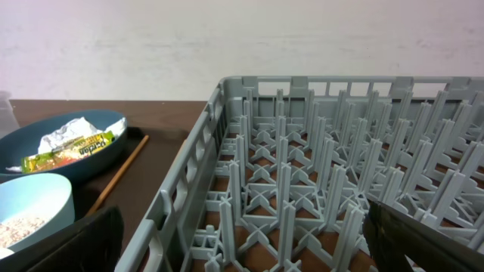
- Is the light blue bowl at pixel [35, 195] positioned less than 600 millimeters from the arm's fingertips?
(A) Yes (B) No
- A
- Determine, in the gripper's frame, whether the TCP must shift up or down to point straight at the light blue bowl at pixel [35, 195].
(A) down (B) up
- A
